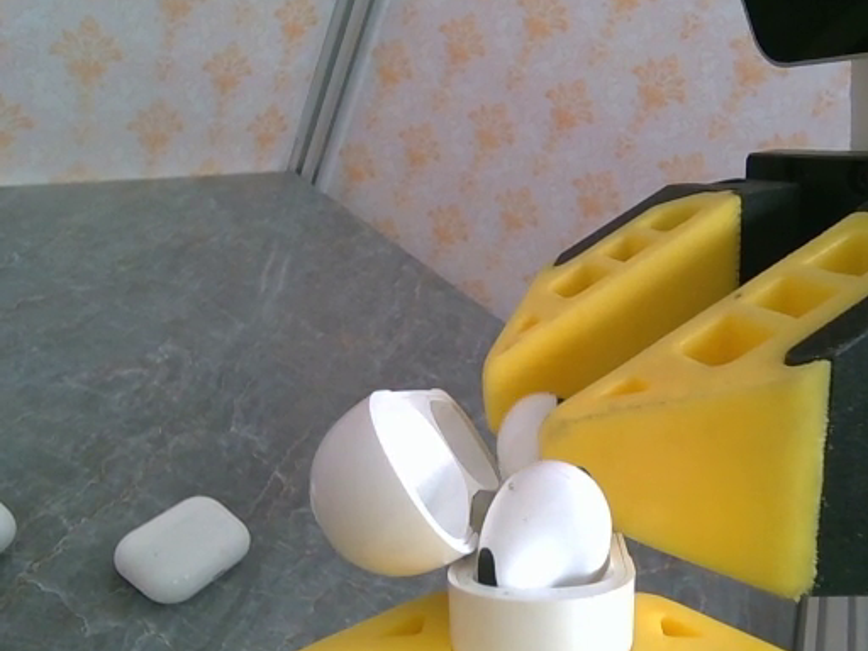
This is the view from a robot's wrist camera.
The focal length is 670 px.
The real width of the earbud located at 545,538 is roughly 1.4 centimeters.
